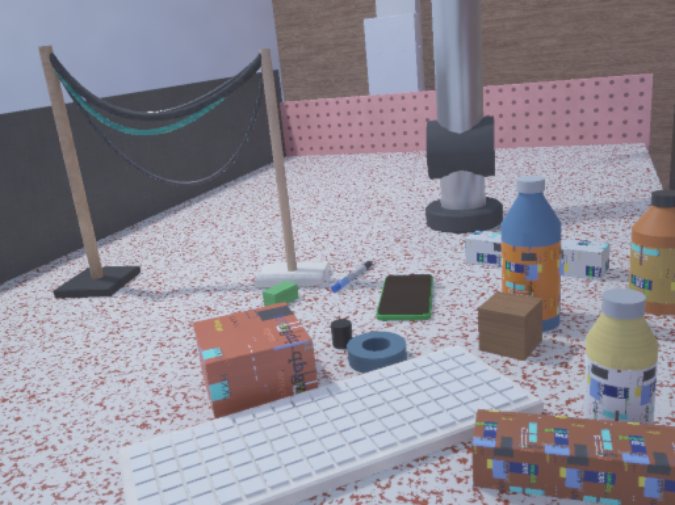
The camera sees the cap at (340,333) at a depth of 704 millimeters.
The segment joining the phone at (406,298) and the cap at (340,333) has a length of 143 millimeters.
Of the box at (254,358) and the phone at (406,298), the camera is closer to the box.
Measured in 3D, the distance from pixel (523,277) to the box at (254,358) is 312 millimeters.
The depth of the bottle at (621,361) is 475 millimeters.
